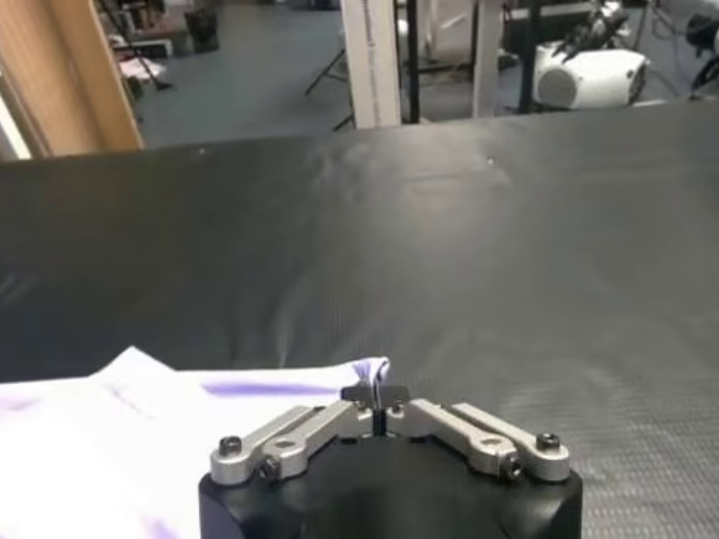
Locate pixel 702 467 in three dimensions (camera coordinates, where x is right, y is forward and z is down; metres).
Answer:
(0.136, 0.191, 0.079)

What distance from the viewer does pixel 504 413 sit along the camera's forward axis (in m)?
0.22

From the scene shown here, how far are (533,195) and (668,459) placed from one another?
21.6 cm

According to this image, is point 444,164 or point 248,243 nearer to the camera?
point 248,243

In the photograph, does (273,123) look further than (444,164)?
Yes

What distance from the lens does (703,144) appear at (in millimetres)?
406

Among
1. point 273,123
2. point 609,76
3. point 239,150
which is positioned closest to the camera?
point 239,150

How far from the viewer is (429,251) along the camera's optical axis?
1.060 feet

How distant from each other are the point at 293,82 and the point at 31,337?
137.75 inches

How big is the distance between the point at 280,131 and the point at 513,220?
2.61 metres

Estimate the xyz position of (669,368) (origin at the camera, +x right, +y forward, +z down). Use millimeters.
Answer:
(148, 231, 47)

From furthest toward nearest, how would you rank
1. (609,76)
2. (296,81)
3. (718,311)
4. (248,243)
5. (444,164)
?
1. (296,81)
2. (609,76)
3. (444,164)
4. (248,243)
5. (718,311)

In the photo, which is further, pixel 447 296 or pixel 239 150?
pixel 239 150

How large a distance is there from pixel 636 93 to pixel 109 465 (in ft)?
9.50

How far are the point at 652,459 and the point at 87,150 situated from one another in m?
2.41

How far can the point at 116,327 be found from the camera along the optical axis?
292mm

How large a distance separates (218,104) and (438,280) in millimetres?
3348

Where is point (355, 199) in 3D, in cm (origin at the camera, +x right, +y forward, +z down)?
(-0.4, 38.6, -5.5)

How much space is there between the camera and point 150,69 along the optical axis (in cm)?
392.6

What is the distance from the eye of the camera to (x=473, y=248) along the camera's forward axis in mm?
321

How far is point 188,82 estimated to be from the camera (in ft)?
12.46

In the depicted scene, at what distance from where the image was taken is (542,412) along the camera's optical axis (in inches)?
8.58

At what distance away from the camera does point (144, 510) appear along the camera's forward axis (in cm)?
22.2
